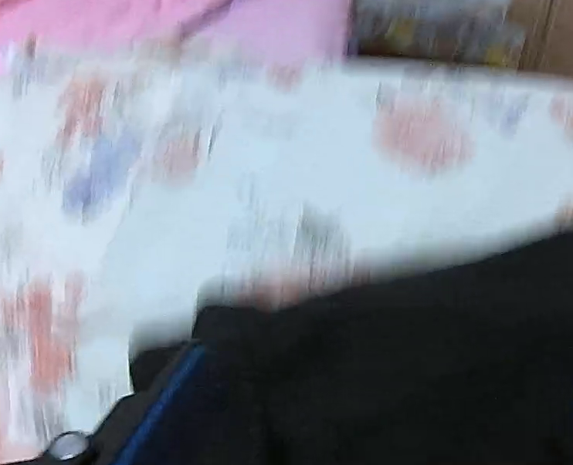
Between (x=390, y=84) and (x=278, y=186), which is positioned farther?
(x=390, y=84)

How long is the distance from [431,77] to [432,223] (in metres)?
0.231

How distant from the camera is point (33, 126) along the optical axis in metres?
0.449

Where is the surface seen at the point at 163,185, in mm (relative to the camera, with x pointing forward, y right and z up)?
(368, -99, 36)

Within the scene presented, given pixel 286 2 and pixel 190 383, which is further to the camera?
pixel 286 2

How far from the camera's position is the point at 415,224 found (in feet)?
1.063

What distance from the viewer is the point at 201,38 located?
2.877 feet

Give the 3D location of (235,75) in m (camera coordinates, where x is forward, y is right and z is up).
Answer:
(0.493, -0.059, 0.167)

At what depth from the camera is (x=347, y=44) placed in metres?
1.048

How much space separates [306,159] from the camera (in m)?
0.381

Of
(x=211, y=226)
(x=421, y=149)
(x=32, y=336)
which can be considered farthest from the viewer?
(x=421, y=149)

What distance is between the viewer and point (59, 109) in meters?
0.473

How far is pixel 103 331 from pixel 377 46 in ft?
4.432

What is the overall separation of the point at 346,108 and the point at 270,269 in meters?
0.203

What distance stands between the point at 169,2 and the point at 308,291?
0.876 metres

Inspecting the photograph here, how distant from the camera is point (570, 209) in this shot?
12.77 inches

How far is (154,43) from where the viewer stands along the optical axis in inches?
31.18

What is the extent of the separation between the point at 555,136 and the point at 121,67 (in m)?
0.497

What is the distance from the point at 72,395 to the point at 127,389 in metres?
0.036

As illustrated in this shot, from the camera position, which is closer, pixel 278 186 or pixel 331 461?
pixel 331 461

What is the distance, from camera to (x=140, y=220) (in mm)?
343

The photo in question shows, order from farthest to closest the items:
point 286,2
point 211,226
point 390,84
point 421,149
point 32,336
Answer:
point 286,2 → point 390,84 → point 421,149 → point 211,226 → point 32,336

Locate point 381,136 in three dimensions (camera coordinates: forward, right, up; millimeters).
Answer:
(400, 81, 83)
